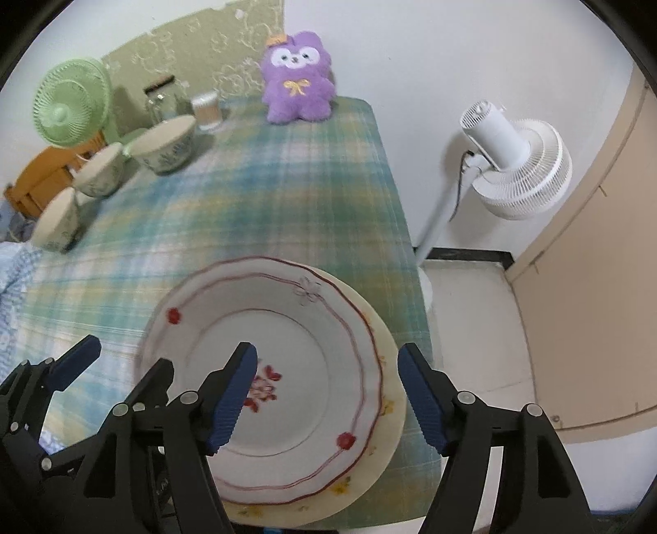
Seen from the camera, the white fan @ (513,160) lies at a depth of 38.4cm.
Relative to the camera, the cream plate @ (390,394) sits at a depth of 15.0cm.
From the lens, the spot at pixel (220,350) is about 18.1cm away.
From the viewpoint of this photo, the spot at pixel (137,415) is 6.3cm away.
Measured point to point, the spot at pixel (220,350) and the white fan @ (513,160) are 60.9cm apart.
